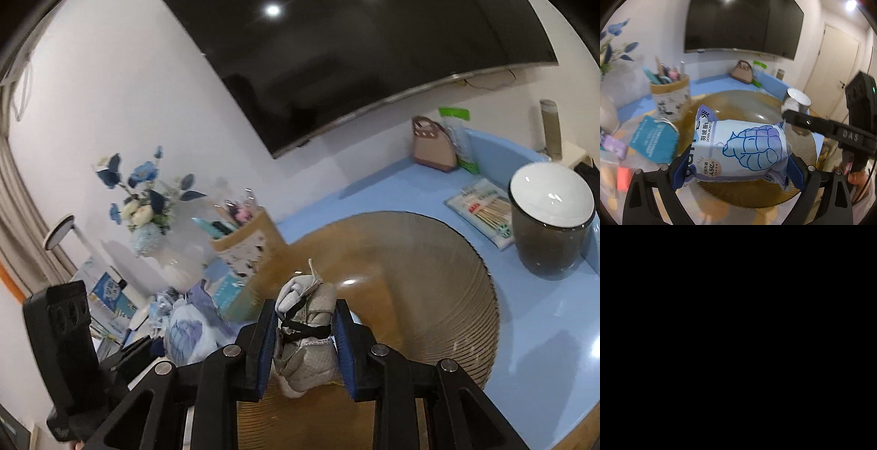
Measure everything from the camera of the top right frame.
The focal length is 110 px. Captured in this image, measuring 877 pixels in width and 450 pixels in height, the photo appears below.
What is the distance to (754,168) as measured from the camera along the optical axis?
7.3 centimetres

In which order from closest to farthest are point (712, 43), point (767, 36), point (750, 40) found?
point (712, 43), point (750, 40), point (767, 36)

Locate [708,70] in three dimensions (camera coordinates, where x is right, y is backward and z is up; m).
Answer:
(-0.154, -0.508, 0.217)

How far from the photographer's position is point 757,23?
1.257 feet

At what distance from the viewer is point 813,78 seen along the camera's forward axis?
189.6 cm

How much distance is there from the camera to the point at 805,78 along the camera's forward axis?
188.2 cm

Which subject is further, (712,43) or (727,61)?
(727,61)

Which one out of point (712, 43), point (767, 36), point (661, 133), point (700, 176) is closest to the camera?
point (700, 176)

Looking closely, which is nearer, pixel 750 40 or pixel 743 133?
pixel 743 133

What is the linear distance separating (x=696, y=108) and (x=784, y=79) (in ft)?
4.119

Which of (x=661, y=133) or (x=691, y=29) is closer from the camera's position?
(x=661, y=133)

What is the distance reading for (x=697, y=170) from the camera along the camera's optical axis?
6.9 cm

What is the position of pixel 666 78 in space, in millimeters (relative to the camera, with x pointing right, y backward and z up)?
(-151, -183, 72)

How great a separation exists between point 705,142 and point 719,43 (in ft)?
1.307

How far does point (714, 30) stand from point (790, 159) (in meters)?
0.424

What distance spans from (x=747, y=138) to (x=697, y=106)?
173 mm

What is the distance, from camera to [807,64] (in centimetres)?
154.3

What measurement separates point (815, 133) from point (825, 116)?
239.6cm

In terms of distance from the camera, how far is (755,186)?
0.535 ft

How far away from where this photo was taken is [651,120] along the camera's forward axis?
0.196 meters

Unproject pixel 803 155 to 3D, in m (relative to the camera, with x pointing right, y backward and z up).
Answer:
(0.133, -0.178, -0.087)

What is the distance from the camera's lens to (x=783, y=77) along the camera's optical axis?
116.7 cm

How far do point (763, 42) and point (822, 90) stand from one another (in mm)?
2203
